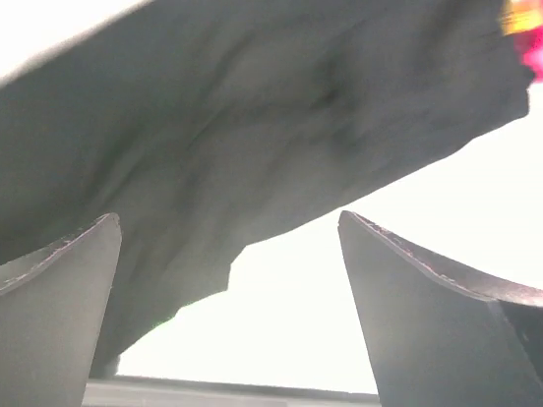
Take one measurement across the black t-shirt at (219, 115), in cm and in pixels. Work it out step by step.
Physical span ~ 22.8 cm
Opposite edges: (149, 2), (289, 229)
Span in pixels = sqrt((289 - 149)**2 + (229 - 2)**2) = 267 px
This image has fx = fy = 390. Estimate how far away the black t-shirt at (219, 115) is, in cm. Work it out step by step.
Depth = focal length * physical span / span in pixels = 390 * 22.8 / 267 = 33.3 cm
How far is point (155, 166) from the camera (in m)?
0.29
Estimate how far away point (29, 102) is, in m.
0.25
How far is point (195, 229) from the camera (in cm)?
32.3
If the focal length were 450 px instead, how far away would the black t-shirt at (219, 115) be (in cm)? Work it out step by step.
Depth = focal length * physical span / span in pixels = 450 * 22.8 / 267 = 38.4 cm
